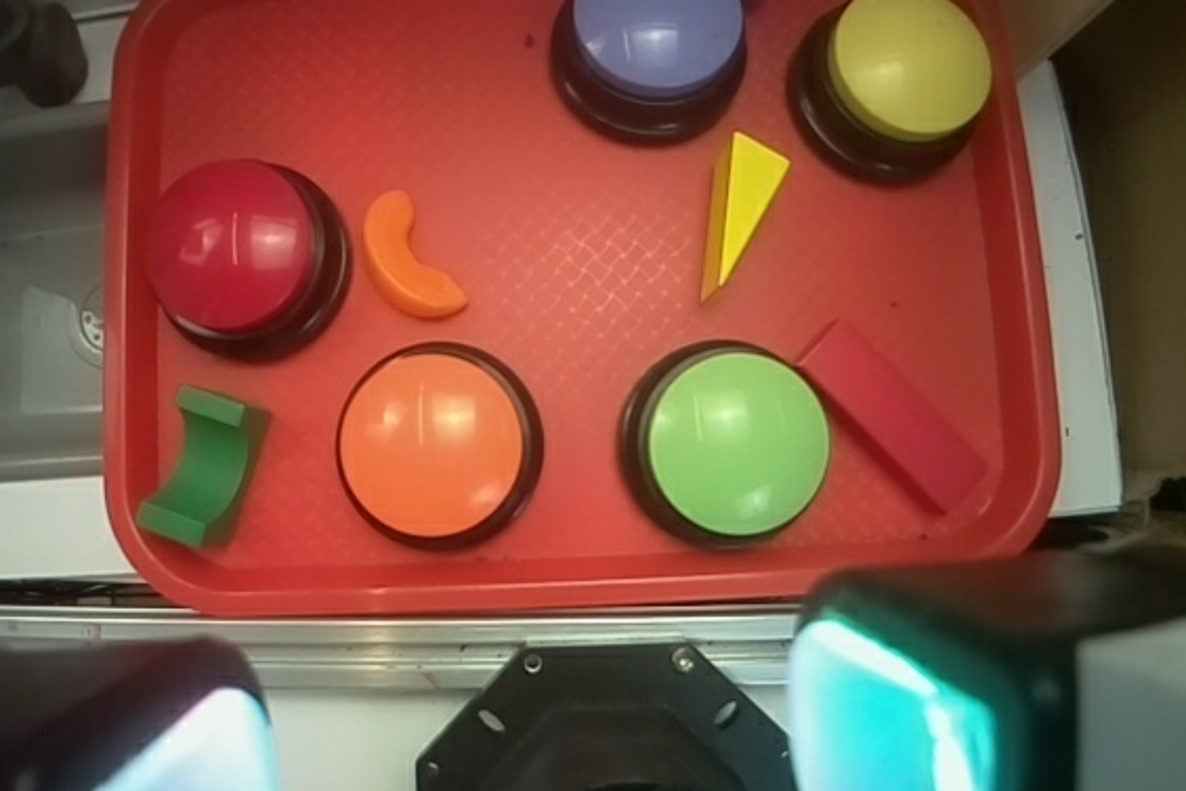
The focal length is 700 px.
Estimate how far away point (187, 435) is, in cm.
29.4
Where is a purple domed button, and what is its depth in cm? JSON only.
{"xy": [658, 19], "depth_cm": 28.0}
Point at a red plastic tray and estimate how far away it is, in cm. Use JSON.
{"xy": [530, 563], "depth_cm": 30.0}
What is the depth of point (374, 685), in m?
0.296
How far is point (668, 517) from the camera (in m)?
0.287
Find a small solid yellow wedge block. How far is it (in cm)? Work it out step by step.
Pixel: (748, 204)
Edges: (703, 266), (764, 144)
Size in the image = √((764 − 703)² + (266 − 144)²) = 136 px
Real size ≈ 5.5 cm
Distance = focal length × real size / size in the image = 700 × 5.5 / 136 = 28.3 cm
